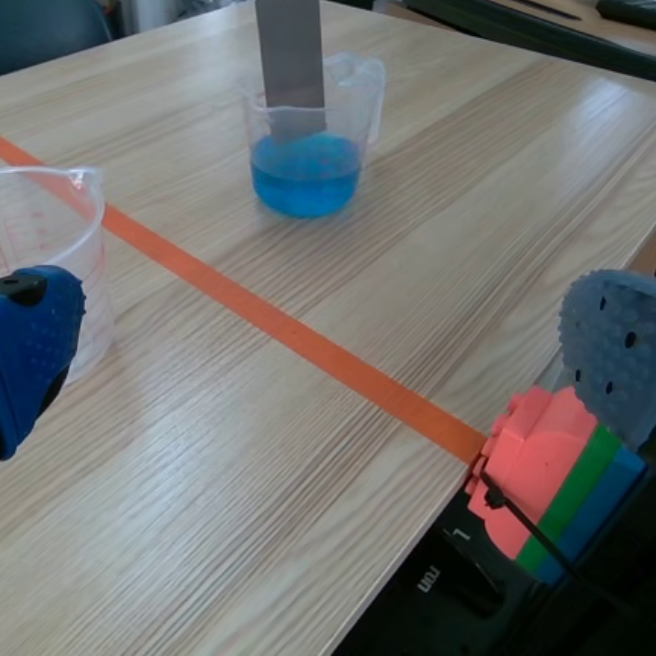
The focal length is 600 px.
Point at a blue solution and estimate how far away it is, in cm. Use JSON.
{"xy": [306, 178], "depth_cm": 39.4}
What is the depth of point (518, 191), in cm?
45.5
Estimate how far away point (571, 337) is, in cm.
10.5
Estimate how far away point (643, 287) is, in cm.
8.9
